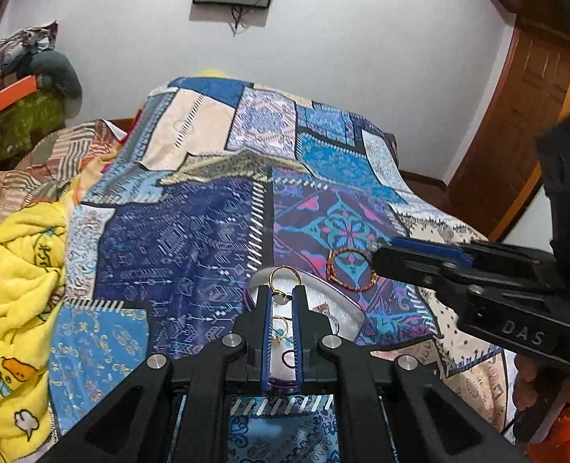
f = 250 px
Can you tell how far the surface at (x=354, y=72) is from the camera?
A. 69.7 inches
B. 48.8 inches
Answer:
B
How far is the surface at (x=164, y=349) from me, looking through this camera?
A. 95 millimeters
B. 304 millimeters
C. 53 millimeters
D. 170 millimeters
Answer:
D
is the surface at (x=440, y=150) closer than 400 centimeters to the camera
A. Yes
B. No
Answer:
A
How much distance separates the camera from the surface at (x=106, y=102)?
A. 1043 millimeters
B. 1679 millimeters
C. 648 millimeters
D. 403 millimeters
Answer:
A
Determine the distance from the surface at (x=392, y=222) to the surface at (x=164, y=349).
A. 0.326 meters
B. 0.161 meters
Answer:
A
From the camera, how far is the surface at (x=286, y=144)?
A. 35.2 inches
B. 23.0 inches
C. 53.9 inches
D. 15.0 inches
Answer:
B
